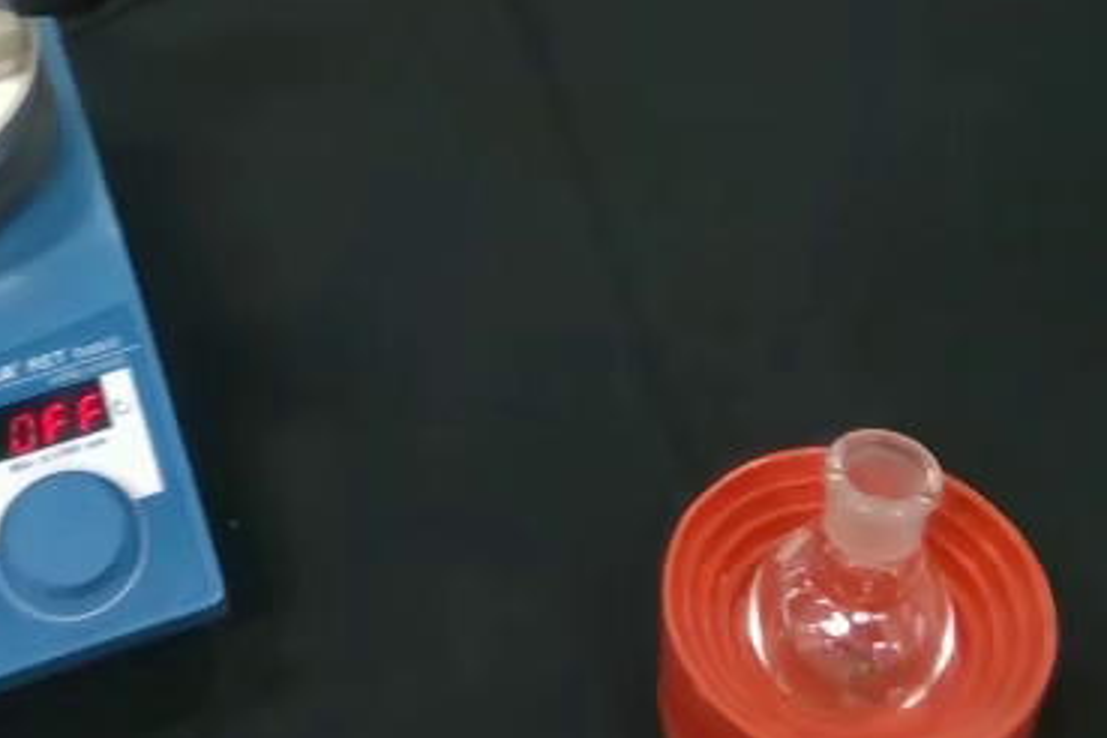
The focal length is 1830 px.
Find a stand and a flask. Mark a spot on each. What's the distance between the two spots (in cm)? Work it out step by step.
Stand: pixel (859, 718), depth: about 45.2 cm
Flask: pixel (853, 601), depth: about 44.8 cm
Gap in the image plane: about 2.9 cm
Depth gap = 45.2 - 44.8 = 0.4 cm
Total distance = sqrt(gap in the image plane^2 + depth gap^2) = sqrt(2.9^2 + 0.4^2) = 2.9 cm
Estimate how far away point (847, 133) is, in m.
0.663
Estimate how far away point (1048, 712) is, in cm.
48.9
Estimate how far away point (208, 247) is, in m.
0.640
